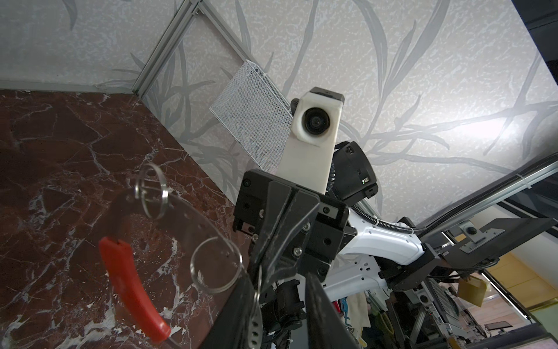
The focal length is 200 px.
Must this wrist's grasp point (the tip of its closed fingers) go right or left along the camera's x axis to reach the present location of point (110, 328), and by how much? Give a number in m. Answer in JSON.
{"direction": "left", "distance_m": 0.269}

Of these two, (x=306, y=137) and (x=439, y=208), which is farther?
(x=439, y=208)

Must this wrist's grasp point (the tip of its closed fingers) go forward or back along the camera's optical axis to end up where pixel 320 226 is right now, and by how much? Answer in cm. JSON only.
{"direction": "forward", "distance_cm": 8.2}

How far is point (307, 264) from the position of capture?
17.2 centimetres

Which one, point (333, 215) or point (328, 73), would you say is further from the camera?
point (328, 73)

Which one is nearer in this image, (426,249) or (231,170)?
(426,249)

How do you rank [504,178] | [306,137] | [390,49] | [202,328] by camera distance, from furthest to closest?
1. [504,178]
2. [390,49]
3. [202,328]
4. [306,137]

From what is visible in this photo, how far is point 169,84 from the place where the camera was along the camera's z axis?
0.709m

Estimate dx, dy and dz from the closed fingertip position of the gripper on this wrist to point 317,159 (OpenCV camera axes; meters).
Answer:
(0.034, -0.062, 0.074)

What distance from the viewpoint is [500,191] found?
597mm

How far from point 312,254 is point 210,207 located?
53.2 centimetres

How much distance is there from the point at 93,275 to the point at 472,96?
3.213 ft

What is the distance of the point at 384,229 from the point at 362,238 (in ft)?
0.205

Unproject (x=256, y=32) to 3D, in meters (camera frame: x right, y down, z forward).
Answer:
(-0.067, -0.413, 0.611)

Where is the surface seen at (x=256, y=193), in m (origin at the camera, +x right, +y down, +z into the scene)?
(-0.020, 0.017, 0.178)

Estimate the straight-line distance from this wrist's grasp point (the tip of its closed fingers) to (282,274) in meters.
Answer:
0.046

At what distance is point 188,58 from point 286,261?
74.2cm

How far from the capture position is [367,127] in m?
0.641

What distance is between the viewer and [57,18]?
0.411 m

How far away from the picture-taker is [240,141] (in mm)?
613

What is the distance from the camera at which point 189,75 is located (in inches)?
27.10

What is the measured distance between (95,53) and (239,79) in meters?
0.381

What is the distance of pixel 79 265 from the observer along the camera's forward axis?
1.074ft

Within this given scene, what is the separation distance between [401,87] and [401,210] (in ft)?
1.278

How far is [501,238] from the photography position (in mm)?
546

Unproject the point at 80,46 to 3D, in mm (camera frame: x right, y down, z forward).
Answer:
(-488, -293, 483)

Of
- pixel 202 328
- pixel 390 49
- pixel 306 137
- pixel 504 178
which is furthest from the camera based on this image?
pixel 504 178
